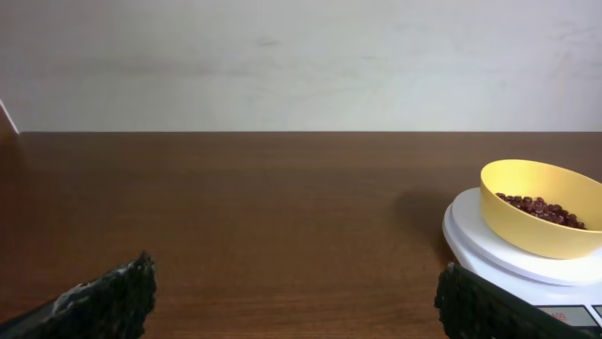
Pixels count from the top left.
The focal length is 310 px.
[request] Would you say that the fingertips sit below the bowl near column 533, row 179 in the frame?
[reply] Yes.
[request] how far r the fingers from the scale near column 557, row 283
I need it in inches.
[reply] 11.5 in in a straight line.
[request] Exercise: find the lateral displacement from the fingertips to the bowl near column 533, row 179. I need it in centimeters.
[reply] Maybe 26.1 cm right.
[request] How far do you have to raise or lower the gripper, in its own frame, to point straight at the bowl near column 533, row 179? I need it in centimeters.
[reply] Shift 8.7 cm down.
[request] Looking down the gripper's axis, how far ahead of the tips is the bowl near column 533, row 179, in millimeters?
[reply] Around 231 mm to go.
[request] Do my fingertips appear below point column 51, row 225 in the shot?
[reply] Yes.
